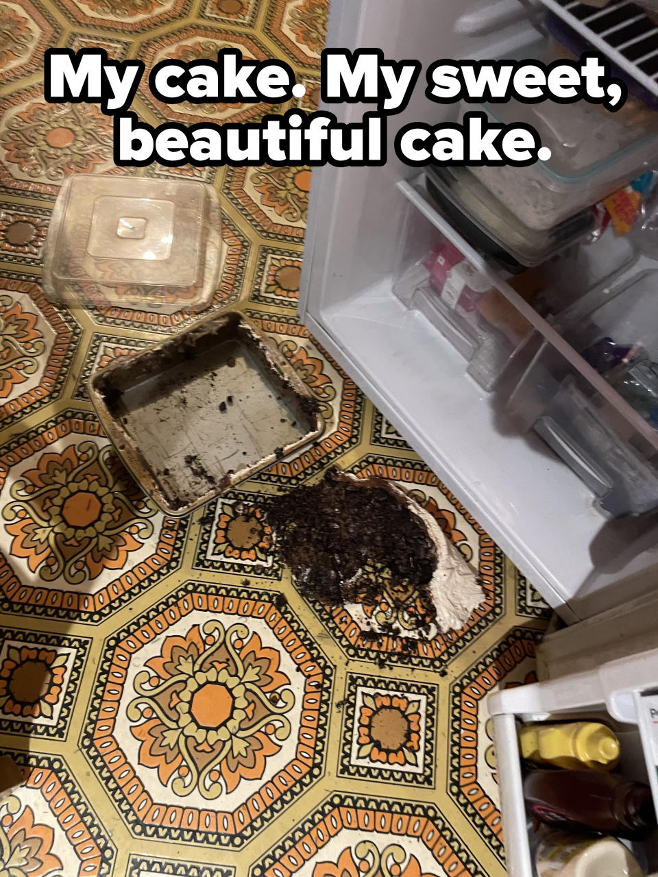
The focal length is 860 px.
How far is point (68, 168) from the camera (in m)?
1.299
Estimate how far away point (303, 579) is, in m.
1.066
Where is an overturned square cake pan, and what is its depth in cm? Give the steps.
Pixel: (203, 411)
Opposite edges: (105, 431), (307, 390)
Size in pixels = sqrt((307 - 105)^2 + (431 - 390)^2) = 206 px
True size: about 27.6 cm
Distance from the camera = focal length * true size / size in pixels = 860 * 27.6 / 206 = 115.2 cm
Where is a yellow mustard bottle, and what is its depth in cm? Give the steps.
Pixel: (570, 745)
Opposite edges: (519, 741), (619, 749)
Size in pixels = sqrt((619 - 519)^2 + (749 - 741)^2) = 100 px
True size: about 9.9 cm
Distance from the camera = focal length * true size / size in pixels = 860 * 9.9 / 100 = 85.1 cm
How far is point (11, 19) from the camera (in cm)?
141.3
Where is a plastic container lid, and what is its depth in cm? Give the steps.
Pixel: (133, 242)
Opposite edges: (46, 247), (219, 240)
Size in pixels = sqrt((219 - 46)^2 + (247 - 240)^2) = 173 px
True size: about 25.2 cm
Distance from the camera = focal length * true size / size in pixels = 860 * 25.2 / 173 = 125.3 cm
